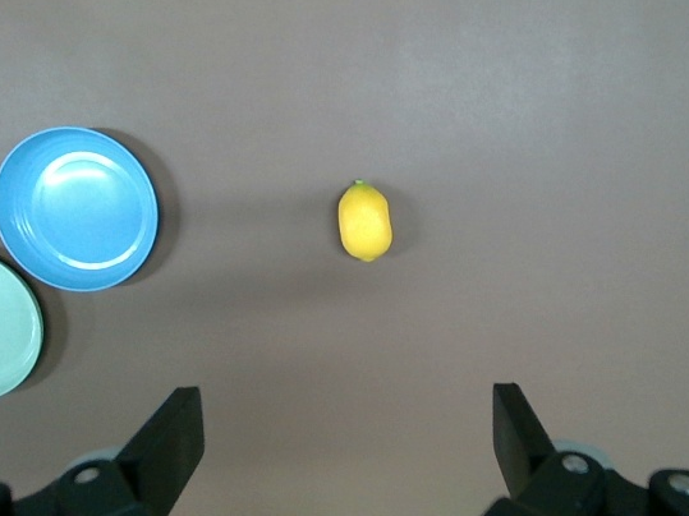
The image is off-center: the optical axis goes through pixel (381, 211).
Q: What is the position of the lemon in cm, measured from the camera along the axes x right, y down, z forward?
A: [-1.6, 1.8, 54.0]
